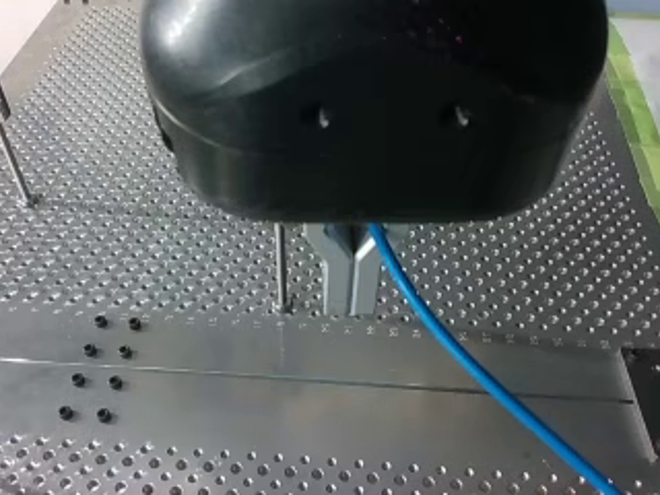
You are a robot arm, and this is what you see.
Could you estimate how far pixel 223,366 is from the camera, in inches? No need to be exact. The z-distance from the camera to pixel 223,366 is 20 in.
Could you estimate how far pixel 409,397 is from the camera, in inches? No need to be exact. The z-distance from the camera to pixel 409,397 is 20 in.
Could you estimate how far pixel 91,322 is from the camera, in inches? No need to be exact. The z-distance from the camera to pixel 91,322 is 21 in.
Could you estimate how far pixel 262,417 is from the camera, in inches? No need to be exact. The z-distance from the camera to pixel 262,417 is 19 in.
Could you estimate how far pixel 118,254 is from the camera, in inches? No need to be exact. The z-distance from the camera to pixel 118,254 is 24 in.
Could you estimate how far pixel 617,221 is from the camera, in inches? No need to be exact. The z-distance from the camera to pixel 617,221 is 26 in.
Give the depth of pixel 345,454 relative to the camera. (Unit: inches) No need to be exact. The camera sees pixel 345,454 at a depth of 18 in.
